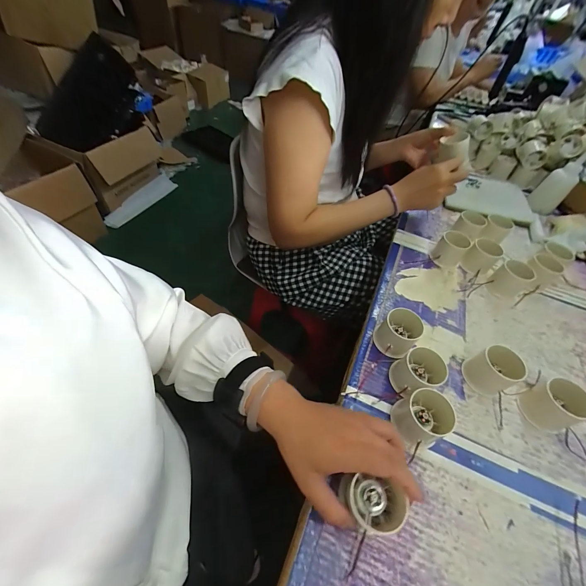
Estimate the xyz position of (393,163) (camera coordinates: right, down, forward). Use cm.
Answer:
(25.8, -33.1, 71.5)

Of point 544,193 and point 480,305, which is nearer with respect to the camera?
point 480,305

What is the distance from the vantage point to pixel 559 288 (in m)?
0.529

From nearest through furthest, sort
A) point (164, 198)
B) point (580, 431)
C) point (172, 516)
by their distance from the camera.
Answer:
1. point (172, 516)
2. point (580, 431)
3. point (164, 198)

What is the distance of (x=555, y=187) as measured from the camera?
0.651 metres

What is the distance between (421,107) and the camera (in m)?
1.231

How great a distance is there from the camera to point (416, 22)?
37.1cm

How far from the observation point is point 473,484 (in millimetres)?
309

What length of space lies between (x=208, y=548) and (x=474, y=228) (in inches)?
25.78

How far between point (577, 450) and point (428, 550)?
0.766 ft

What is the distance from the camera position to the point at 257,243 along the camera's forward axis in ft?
2.229

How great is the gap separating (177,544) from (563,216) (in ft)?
3.146

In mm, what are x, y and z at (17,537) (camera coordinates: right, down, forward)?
(-143, 127, 145)

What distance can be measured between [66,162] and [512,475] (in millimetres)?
1752

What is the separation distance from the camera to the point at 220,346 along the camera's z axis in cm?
31.8

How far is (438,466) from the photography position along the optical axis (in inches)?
12.44

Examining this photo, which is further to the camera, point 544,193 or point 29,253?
point 544,193

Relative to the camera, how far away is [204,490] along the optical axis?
0.312 m

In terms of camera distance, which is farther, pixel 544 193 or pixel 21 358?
pixel 544 193

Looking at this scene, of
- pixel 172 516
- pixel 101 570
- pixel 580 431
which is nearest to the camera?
pixel 101 570

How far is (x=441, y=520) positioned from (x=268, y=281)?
534 millimetres

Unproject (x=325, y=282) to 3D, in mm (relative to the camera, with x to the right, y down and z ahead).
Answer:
(75, -26, 653)

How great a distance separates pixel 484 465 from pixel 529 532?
6.3cm
